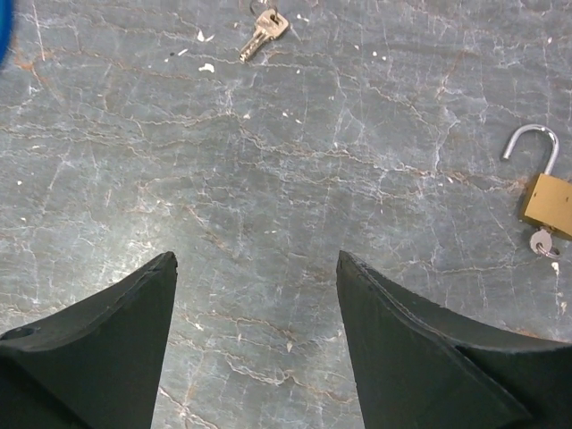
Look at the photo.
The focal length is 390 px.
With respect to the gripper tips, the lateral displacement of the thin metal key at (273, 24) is 0.011m to the right.
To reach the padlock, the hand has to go right.
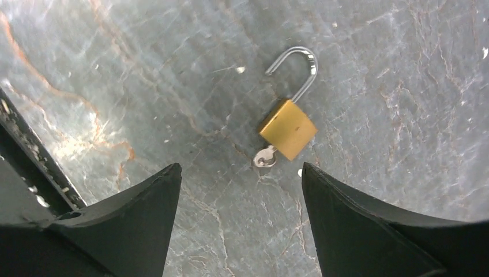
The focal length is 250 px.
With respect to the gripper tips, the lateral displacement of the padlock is 0.032m to the right.
